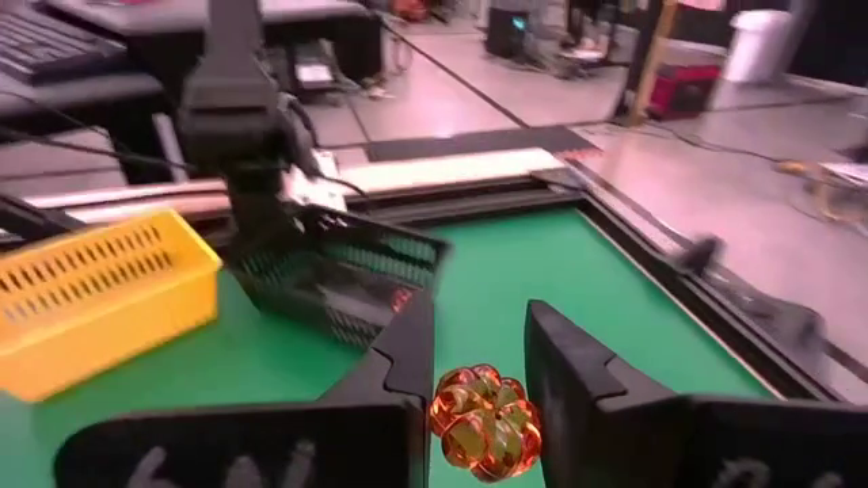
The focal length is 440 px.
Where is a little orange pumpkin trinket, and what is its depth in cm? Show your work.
Location: (484, 420)
Edge pixels: (441, 442), (530, 402)
Apparent size = √((530 - 441)² + (442 - 402)²) = 98 px
Physical size ≈ 2.0 cm
Depth = focal length · physical size / apparent size = 440 · 2.0 / 98 = 9.0 cm
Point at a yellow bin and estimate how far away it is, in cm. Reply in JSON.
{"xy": [94, 293], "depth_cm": 36.8}
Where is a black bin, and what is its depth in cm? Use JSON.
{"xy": [339, 277], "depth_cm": 41.2}
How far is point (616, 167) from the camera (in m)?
2.85
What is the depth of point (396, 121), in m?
3.22
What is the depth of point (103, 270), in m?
0.37
